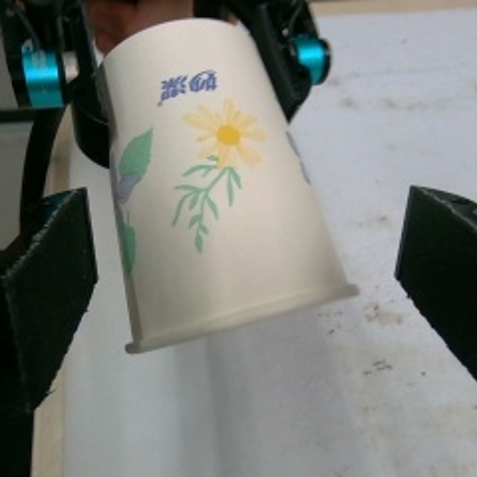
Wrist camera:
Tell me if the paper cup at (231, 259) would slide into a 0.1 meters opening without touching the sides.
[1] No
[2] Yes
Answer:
[2] Yes
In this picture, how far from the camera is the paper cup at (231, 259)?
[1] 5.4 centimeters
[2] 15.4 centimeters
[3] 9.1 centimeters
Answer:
[3] 9.1 centimeters
